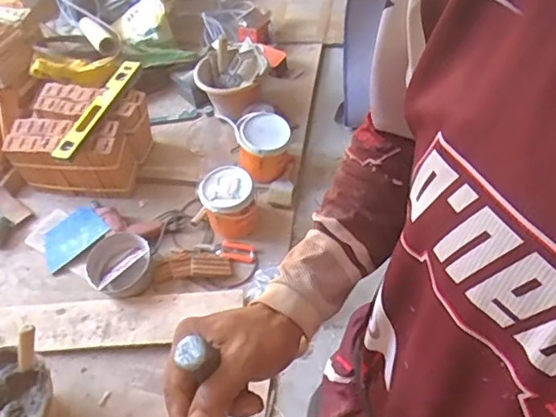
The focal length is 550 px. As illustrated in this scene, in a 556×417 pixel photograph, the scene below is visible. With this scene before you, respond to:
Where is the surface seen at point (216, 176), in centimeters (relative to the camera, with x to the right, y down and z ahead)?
(-18.0, -9.4, 163.0)

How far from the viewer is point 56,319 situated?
1.531m

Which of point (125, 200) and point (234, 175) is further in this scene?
point (125, 200)

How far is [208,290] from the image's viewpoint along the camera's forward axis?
1.540m

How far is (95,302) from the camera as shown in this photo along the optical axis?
1556 mm

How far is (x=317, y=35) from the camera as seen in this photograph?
2.196 metres

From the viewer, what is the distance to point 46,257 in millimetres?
1641

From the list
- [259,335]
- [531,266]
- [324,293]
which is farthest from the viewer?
[324,293]

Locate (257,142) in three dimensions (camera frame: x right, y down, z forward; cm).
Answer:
(-6.1, -20.0, 166.7)

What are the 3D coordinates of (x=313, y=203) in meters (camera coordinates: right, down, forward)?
(0.112, -0.017, 1.751)

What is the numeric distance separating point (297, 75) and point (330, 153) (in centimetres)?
38.2

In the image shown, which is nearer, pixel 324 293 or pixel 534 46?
pixel 534 46

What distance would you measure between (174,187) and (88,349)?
0.580 metres

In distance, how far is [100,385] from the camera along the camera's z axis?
1.435 m

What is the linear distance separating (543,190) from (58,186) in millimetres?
1748

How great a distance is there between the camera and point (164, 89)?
2002 millimetres

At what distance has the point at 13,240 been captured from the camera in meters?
1.709

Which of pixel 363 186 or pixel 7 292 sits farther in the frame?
pixel 7 292

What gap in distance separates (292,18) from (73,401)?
5.287 ft

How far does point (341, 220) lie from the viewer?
457 mm

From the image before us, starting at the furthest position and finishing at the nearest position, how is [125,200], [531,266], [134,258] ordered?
[125,200] > [134,258] > [531,266]

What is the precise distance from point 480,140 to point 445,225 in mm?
46

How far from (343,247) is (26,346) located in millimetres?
986
